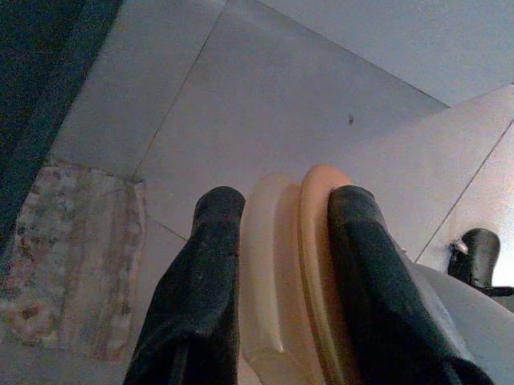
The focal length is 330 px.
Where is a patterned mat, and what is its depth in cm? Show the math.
Pixel: (67, 249)
Endpoints: (58, 348), (84, 168)
Size in the image = sqrt((84 - 58)^2 + (348 - 168)^2) = 182 px
Physical size: about 39.6 cm
Depth = focal length * physical size / size in the image = 330 * 39.6 / 182 = 71.8 cm
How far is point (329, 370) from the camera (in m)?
0.061
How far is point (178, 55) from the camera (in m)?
0.665
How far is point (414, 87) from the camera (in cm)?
60.6
